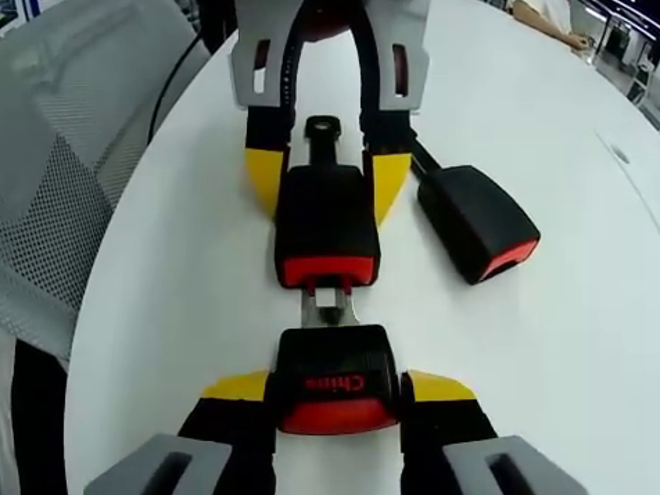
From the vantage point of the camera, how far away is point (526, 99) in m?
0.331

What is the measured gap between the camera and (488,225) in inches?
5.75

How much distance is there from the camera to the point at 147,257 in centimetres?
16.5

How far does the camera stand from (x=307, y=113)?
0.257 metres

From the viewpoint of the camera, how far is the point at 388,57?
11.8 cm

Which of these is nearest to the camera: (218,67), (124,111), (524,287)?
(524,287)

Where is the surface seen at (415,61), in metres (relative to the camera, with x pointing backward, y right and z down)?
(-0.120, 0.042, -0.092)

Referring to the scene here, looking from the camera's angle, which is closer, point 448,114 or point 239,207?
point 239,207

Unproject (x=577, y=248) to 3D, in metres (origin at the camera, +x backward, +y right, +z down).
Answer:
(-0.179, 0.204, 0.000)

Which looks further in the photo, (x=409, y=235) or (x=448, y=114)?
(x=448, y=114)

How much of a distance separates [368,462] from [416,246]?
0.125m

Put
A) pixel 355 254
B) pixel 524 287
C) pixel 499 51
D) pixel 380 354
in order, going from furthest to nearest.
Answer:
pixel 499 51 > pixel 524 287 > pixel 355 254 > pixel 380 354

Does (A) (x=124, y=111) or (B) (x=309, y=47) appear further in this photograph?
(B) (x=309, y=47)

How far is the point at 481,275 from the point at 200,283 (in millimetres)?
157

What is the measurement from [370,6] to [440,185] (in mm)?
111

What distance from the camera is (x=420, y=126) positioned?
9.88 inches

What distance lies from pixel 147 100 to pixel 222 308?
299 mm

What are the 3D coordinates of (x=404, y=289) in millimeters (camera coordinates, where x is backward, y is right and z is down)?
(-159, 41, 23)

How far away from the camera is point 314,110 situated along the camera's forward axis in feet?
0.851

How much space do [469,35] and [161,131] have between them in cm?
68.2

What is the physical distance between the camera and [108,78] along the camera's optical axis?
216mm

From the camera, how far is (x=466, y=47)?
43.5 centimetres

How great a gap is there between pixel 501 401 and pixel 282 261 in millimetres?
136
